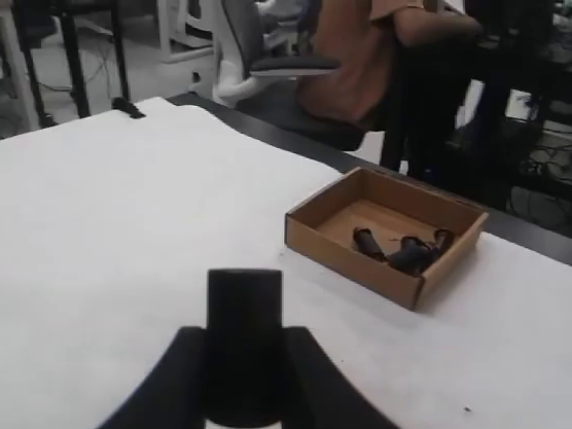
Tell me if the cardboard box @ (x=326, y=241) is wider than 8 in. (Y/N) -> N
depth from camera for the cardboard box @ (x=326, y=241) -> Its depth is about 19.6 in.
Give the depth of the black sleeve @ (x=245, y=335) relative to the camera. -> About 4.3 in from the camera.
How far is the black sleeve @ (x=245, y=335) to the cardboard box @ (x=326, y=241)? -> ~15.7 in
